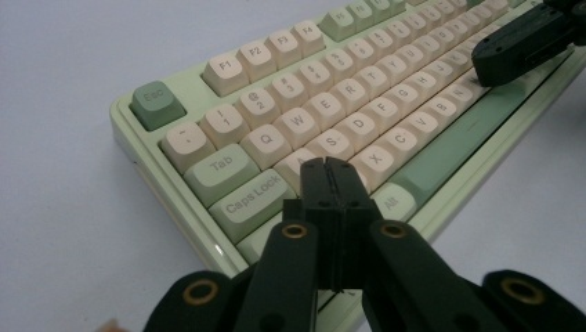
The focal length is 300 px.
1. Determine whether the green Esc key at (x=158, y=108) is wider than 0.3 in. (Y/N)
Y
